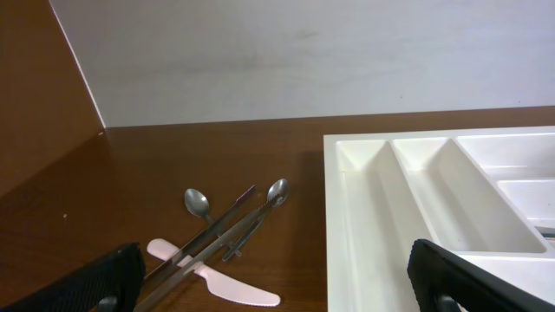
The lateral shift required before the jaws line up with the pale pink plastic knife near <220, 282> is 6 cm to the left.
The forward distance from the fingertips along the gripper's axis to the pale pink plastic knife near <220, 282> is 12 cm.
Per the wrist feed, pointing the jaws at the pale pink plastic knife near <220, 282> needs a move down.
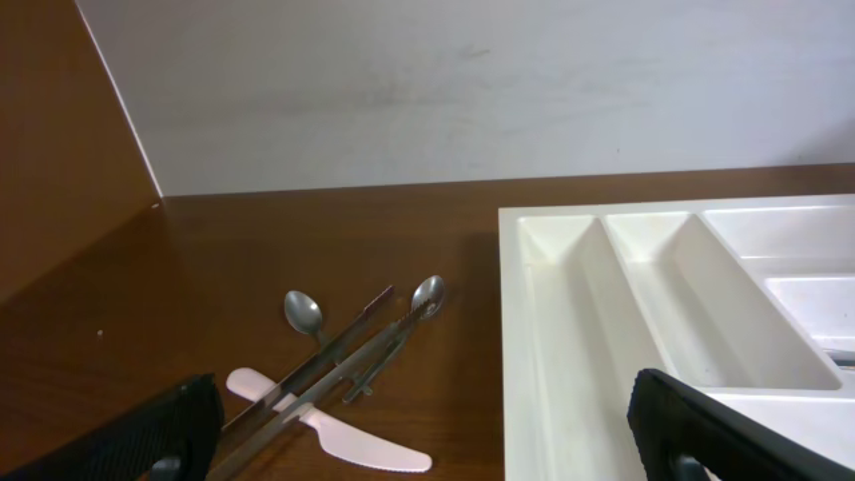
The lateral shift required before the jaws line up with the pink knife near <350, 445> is 5 cm to the left.
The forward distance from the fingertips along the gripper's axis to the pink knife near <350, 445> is 12 cm.
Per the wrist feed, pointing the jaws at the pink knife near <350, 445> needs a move down.
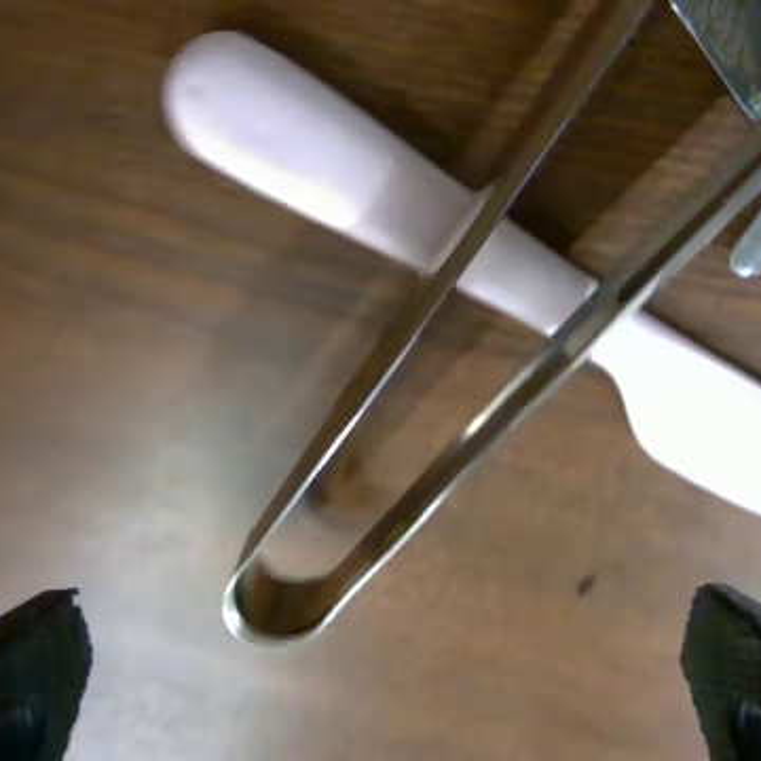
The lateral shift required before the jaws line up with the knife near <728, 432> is 6 cm to the right.
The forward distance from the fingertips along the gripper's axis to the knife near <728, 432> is 4 cm.
